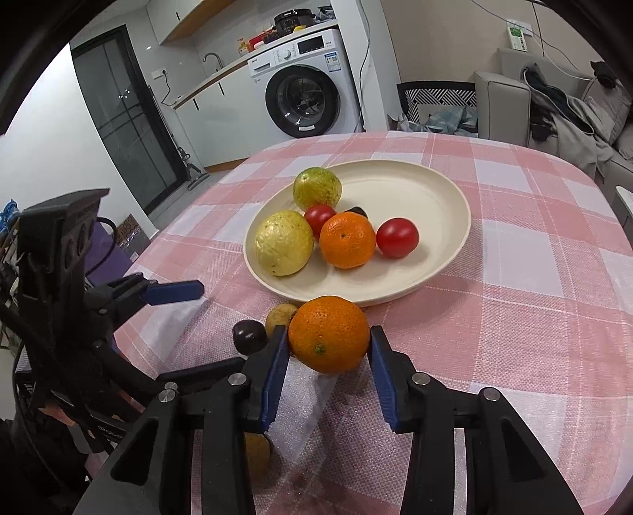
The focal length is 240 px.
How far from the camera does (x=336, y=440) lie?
0.110m

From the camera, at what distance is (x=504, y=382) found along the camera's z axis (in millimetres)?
102

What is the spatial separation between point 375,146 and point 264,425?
0.403 meters

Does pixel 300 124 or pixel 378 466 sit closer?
pixel 378 466

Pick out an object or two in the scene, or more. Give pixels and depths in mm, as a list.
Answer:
- orange [329, 339]: 105 mm

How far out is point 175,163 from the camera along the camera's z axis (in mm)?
1886

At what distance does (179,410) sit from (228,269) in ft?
0.612

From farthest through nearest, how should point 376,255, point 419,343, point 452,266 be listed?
point 376,255, point 452,266, point 419,343

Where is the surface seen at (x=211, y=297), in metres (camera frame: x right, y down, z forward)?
(-0.112, 0.022, 0.213)

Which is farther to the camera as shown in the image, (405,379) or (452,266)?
(452,266)

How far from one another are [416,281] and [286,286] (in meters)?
0.098

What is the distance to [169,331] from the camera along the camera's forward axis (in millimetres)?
197

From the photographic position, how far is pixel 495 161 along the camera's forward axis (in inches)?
9.99

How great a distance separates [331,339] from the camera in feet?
0.344

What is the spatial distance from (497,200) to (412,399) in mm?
231

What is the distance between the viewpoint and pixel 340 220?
167mm

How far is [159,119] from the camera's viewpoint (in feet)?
5.018

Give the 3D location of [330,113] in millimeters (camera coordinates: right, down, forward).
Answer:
(14, -852, 1084)
